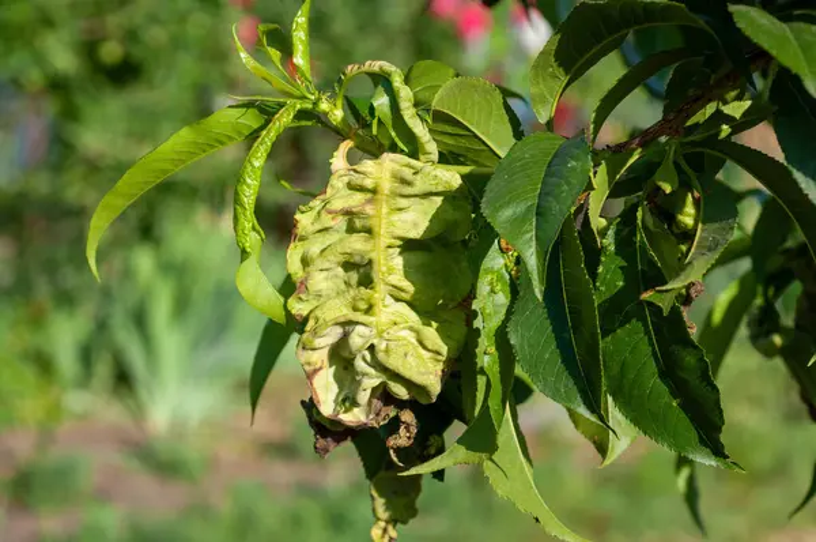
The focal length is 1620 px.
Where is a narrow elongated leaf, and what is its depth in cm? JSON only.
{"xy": [654, 353], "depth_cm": 62.0}
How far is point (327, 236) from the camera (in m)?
0.63
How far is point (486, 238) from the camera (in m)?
0.63
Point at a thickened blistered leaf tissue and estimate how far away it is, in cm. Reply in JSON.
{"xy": [380, 282], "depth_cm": 62.3}
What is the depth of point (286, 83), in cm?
65.6
